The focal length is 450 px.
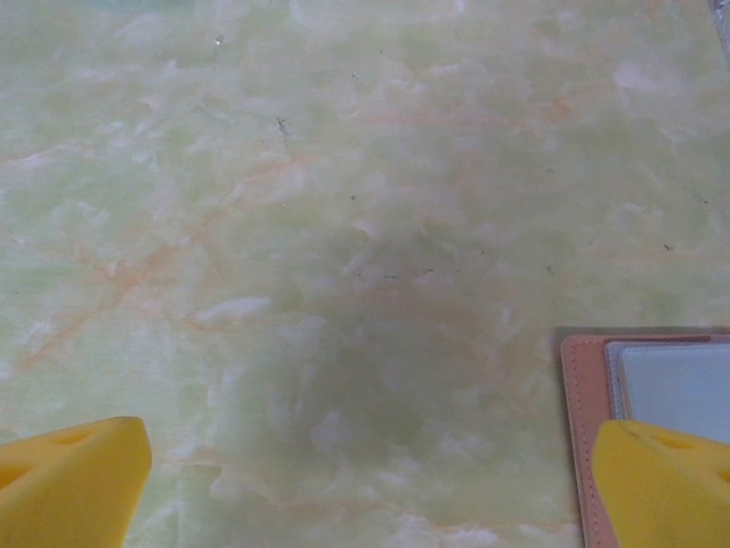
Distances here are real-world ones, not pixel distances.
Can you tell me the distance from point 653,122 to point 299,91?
17.0cm

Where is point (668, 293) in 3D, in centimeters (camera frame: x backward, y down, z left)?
(-18.6, 0.8, -12.7)

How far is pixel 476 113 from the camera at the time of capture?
213mm

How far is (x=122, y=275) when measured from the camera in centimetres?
19.0

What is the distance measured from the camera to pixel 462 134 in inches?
8.26

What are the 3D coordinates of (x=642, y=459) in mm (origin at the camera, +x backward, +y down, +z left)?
(-77, 32, -48)

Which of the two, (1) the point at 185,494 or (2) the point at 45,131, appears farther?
(2) the point at 45,131

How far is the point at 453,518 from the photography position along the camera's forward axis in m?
0.161

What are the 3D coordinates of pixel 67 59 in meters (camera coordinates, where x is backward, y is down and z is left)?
(-0.225, -0.108, 0.151)

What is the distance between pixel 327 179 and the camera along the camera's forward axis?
0.666ft

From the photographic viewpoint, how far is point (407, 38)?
0.227 m

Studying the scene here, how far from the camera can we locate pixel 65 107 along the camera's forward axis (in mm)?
216

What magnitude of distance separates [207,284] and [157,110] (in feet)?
0.309

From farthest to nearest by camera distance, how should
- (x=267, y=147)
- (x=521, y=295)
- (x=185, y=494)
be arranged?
(x=267, y=147) > (x=521, y=295) > (x=185, y=494)

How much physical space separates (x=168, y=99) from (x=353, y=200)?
106 millimetres

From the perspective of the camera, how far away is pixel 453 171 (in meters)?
0.204

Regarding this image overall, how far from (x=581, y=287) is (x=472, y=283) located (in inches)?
1.79

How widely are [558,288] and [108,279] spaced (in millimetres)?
190

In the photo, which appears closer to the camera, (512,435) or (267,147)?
(512,435)

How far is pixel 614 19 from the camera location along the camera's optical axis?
9.04 inches

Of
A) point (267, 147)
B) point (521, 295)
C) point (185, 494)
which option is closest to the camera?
point (185, 494)

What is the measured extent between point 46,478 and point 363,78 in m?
0.204

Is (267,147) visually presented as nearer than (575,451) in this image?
No
